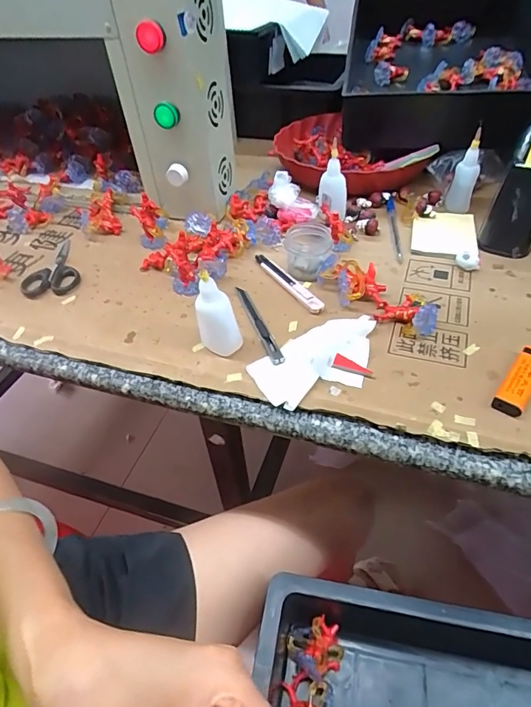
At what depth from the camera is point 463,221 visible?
0.589m

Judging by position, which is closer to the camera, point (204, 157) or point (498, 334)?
point (498, 334)

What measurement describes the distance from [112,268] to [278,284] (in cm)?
22.4

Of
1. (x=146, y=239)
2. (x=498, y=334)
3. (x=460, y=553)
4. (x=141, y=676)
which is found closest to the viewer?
(x=141, y=676)

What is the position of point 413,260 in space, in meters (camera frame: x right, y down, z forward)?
(0.181, -0.114, 0.529)

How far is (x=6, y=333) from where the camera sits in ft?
1.597

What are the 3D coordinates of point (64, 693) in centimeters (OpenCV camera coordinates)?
(-7.7, 13.1, 16.9)

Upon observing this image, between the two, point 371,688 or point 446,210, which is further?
point 446,210

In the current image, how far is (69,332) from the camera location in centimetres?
47.4

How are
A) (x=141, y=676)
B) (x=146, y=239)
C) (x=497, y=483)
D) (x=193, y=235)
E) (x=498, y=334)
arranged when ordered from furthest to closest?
(x=146, y=239) > (x=193, y=235) > (x=498, y=334) > (x=497, y=483) > (x=141, y=676)

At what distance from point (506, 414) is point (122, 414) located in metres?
1.323

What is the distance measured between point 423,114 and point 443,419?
1.697 ft

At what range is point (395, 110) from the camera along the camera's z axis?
66.0 centimetres

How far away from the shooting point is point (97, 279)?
1.802 ft

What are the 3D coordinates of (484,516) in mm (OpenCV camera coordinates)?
(519, 387, 1026)

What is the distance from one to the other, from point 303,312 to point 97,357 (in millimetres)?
217

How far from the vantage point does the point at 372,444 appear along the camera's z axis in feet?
1.170

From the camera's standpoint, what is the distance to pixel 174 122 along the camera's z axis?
0.540m

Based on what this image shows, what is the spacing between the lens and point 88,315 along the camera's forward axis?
1.617 feet

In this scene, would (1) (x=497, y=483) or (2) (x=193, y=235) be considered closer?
(1) (x=497, y=483)

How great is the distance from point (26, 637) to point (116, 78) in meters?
0.591

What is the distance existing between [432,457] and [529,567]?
825mm

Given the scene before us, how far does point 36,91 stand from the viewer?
0.973 meters
